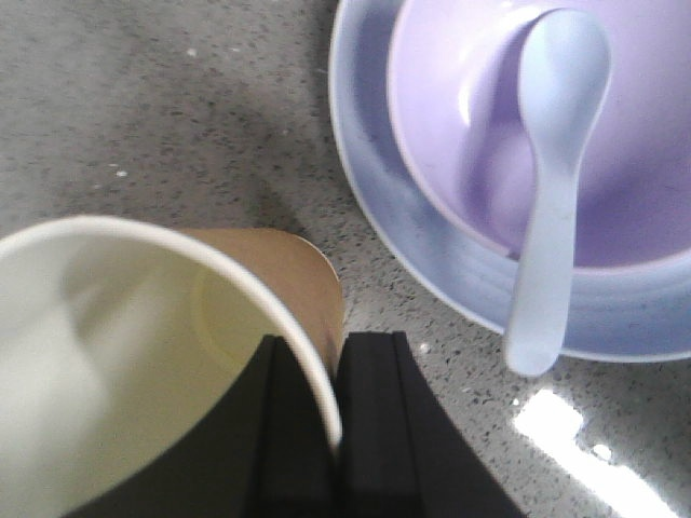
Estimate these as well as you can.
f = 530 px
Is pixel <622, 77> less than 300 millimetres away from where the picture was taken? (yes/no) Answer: Yes.
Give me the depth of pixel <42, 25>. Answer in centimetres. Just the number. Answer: 27.7
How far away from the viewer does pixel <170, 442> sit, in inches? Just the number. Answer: 6.2
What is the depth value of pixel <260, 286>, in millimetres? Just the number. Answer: 89
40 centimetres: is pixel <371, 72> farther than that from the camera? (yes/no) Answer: No.
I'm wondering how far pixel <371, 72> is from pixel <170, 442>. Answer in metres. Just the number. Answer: 0.155
